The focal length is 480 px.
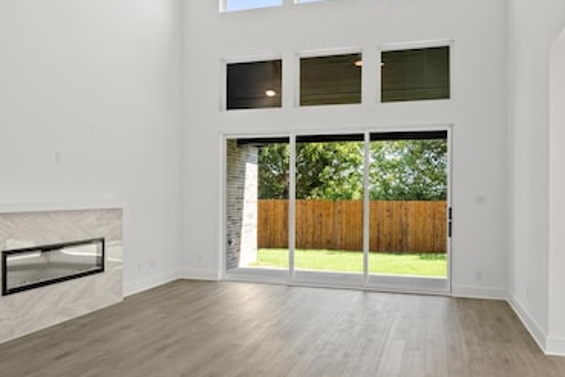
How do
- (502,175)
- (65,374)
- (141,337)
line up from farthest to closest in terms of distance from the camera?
(502,175), (141,337), (65,374)

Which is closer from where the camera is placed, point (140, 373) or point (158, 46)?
point (140, 373)

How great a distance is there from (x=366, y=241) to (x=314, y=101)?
85.9 inches

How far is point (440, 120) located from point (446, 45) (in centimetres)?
105

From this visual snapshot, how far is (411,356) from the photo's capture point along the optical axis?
401 cm

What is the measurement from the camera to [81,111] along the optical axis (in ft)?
18.1

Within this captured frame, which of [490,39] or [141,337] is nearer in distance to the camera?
[141,337]

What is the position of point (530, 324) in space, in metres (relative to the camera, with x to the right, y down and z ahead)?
(2.45, 1.34, 4.78)

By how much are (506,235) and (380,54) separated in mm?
3006

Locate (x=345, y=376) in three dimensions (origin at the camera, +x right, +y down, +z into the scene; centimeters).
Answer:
(46, 139, 354)

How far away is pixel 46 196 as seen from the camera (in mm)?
4976

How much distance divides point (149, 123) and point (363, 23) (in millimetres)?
3378

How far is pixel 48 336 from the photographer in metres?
4.45

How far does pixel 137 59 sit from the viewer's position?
258 inches

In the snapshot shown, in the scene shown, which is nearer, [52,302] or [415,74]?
[52,302]

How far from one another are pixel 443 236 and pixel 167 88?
4.58 metres

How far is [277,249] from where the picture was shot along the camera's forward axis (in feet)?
23.9

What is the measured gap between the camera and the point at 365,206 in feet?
22.5

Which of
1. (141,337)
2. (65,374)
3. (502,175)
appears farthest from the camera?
(502,175)

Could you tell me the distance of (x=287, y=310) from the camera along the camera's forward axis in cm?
553

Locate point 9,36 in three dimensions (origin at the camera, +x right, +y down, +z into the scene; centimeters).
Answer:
(-262, -146, 457)

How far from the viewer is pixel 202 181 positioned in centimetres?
753

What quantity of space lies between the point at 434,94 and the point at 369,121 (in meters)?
0.94
